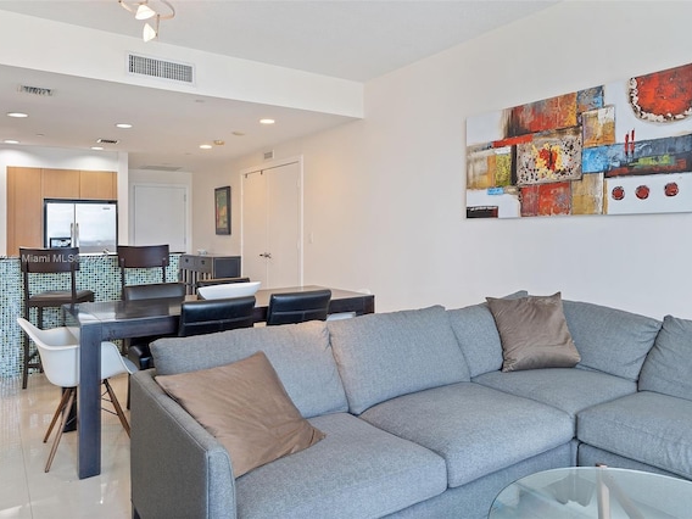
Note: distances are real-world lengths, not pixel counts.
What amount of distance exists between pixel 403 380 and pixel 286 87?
125 inches

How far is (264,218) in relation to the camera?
274 inches

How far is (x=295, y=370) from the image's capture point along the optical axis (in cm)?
219

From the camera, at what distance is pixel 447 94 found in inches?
167

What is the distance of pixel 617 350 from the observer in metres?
2.73

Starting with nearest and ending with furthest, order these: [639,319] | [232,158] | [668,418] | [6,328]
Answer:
[668,418]
[639,319]
[6,328]
[232,158]

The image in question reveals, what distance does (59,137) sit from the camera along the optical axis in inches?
237

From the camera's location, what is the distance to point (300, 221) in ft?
20.3

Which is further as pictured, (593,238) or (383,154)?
(383,154)

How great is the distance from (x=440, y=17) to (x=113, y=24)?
2312 millimetres

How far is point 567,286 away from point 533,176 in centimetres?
80

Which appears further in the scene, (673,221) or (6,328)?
(6,328)

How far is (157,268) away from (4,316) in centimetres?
134

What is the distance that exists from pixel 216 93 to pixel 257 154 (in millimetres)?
2859

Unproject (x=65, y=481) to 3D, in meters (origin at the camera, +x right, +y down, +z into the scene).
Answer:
(-1.43, 1.13, 2.59)

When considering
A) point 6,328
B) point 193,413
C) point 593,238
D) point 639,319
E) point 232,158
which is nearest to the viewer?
point 193,413

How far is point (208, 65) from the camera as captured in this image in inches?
166

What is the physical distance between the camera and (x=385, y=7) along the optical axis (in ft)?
11.2

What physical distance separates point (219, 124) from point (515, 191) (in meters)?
3.19

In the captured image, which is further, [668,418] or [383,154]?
[383,154]

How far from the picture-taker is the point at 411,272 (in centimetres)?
461

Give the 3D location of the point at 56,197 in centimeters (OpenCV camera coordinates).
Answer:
(-401, -85, 705)

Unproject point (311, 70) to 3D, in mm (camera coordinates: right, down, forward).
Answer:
(-321, -1746, 4705)
